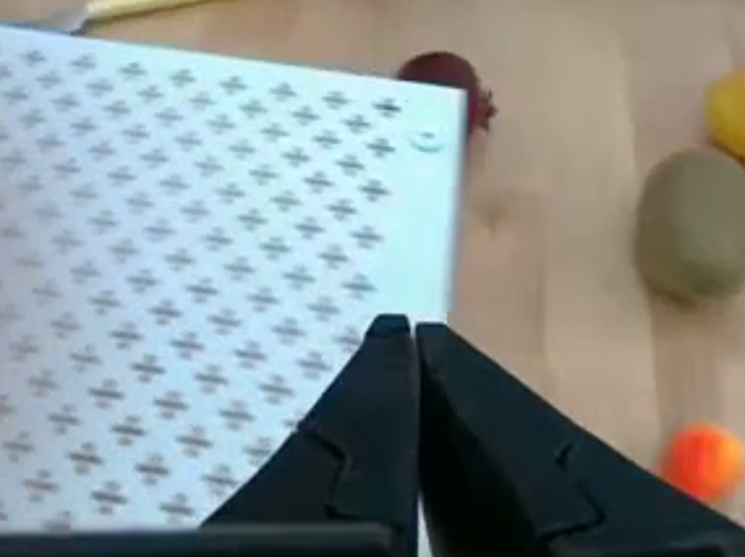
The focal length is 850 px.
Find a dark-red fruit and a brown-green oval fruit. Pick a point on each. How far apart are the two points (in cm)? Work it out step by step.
Dark-red fruit: pixel (453, 66), depth ≈ 40.8 cm
Brown-green oval fruit: pixel (696, 213), depth ≈ 35.8 cm
Difference across the image ≈ 11.9 cm
Depth difference = 40.8 - 35.8 = 5.0 cm
Straight-line distance = √(difference across the image² + depth difference²) = √(11.9² + 5.0²) = 12.9 cm
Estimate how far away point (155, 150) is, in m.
0.246
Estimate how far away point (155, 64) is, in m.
0.266
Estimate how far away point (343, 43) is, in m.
0.471
